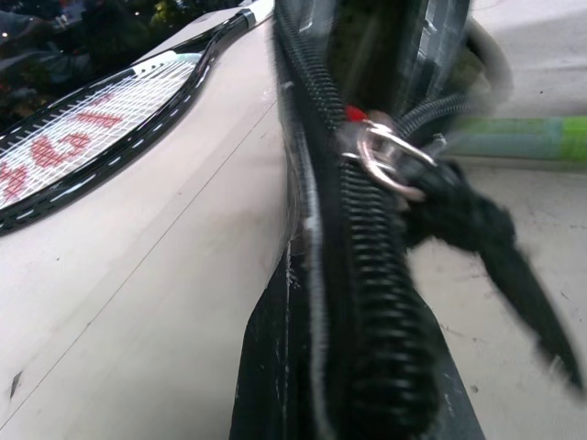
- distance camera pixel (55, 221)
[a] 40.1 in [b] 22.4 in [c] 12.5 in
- c
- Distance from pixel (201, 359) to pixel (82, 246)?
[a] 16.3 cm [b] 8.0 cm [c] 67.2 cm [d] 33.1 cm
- a
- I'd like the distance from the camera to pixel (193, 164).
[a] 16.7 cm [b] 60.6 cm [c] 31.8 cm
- c
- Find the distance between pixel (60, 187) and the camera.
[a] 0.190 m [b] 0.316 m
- b
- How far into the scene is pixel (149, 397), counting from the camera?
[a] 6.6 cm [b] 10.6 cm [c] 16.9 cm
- c
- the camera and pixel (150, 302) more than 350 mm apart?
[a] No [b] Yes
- a
